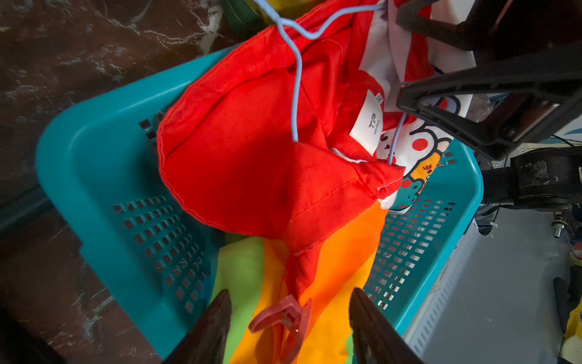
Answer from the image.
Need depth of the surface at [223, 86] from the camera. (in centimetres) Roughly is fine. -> The camera is 15 centimetres from the surface at [223, 86].
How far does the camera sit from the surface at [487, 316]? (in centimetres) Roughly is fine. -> Depth: 40 centimetres.
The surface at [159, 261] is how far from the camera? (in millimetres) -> Roughly 136 millimetres from the viewpoint.
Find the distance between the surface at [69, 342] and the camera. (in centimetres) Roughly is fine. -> Roughly 17 centimetres.
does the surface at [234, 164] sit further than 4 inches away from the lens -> Yes.
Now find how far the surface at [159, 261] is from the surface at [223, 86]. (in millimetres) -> It comes to 122 millimetres.
